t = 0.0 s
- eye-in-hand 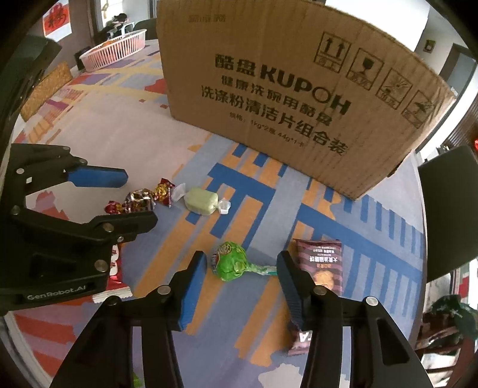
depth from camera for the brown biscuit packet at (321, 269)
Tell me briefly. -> Maybe 4.8 inches.
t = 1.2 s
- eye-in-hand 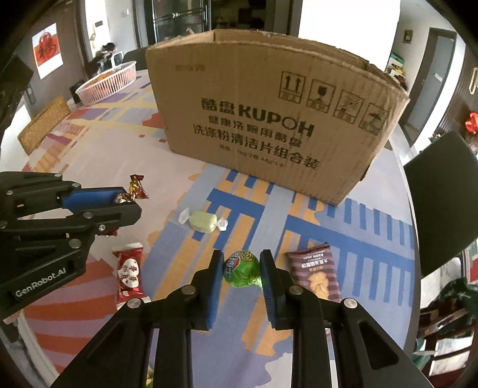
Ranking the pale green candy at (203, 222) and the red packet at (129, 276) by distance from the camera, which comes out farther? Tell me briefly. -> My answer is the pale green candy.
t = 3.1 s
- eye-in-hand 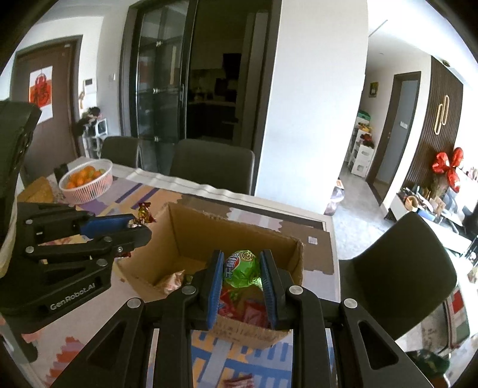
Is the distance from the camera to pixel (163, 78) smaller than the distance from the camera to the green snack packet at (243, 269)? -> No
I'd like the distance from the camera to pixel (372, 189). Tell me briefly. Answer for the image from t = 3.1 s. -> The depth is 101.3 inches.
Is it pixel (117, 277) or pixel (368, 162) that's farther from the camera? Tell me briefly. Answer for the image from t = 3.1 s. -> Pixel (368, 162), I'd say.
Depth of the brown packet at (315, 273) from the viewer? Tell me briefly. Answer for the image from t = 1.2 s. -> It's about 5.7 inches away.
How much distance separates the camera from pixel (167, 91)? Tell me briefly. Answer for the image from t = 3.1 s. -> I'd estimate 52.7 inches.
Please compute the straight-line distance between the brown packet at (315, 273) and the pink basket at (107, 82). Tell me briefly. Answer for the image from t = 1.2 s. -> Best guess: 27.5 inches.
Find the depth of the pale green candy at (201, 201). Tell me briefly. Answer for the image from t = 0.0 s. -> It's about 5.5 inches away.
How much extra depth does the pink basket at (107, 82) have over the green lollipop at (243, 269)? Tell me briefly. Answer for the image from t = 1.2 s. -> 10.3 inches more distance.
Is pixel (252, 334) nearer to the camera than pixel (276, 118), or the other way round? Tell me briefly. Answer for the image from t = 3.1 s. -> Should be pixel (252, 334).
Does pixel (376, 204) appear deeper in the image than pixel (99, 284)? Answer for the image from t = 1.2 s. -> Yes
